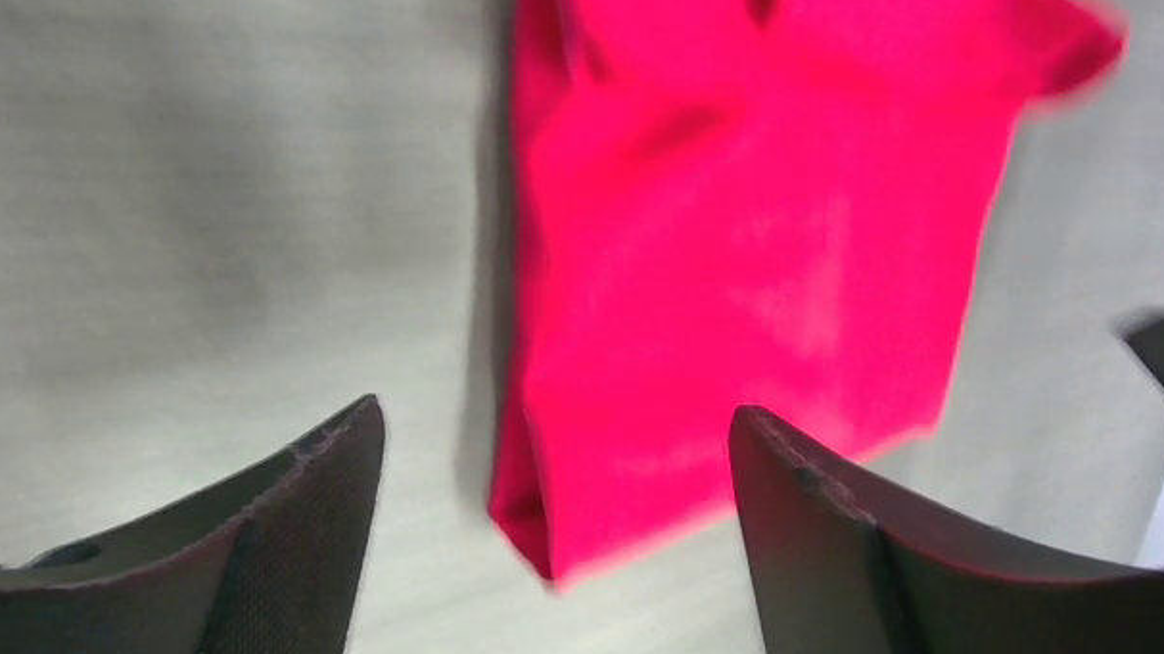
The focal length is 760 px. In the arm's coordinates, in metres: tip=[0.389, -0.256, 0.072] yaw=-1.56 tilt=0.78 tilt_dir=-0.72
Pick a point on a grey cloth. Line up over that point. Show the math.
Grey cloth: at (234, 135)
Going straight down, the gripper lands at: (446, 335)
Error right in the picture: about -0.043 m
Error up in the picture: about 0.052 m
Picture right, in the arm's axes = (cos(yaw), sin(yaw)) = (cos(-1.56), sin(-1.56)) = (0.011, -1.000)
Picture up, in the arm's axes = (-sin(yaw), cos(yaw)) = (1.000, 0.011)
Move = error right * picture right + error up * picture up = -0.043 * (0.011, -1.000) + 0.052 * (1.000, 0.011) = (0.052, 0.044) m
Goal = tip + move = (0.389, -0.256) + (0.052, 0.044) = (0.441, -0.212) m
Distance to move = sqrt(0.052^2 + 0.044^2) = 0.068 m
Lined up before moving (within 0.02 m)? 0.068 >= 0.02, so no
